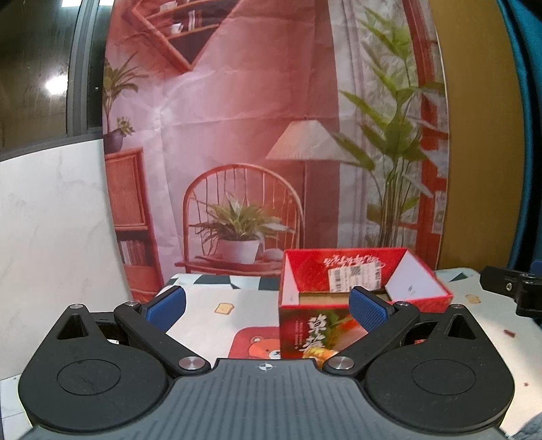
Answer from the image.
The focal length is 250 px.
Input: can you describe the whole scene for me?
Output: an open red box sits on a white surface with colourful printed patterns, with the gripper's dark fingers and blue pads in front of it. behind it is a pinkish backdrop showing a chair, a lamp and leafy plants. there's a white panel on the left and a mustard and teal curtain on the right.
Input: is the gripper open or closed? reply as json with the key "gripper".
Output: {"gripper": "open"}
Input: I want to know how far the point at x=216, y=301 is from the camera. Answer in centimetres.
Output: 63.1 centimetres
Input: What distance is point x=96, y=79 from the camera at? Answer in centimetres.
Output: 102.0 centimetres
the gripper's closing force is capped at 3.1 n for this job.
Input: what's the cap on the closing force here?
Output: the closing force is capped at 3.1 n.
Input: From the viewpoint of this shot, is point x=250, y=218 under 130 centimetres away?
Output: yes
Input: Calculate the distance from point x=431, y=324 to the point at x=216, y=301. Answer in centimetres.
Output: 60.5 centimetres
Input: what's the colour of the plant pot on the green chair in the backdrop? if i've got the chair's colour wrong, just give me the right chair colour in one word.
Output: red
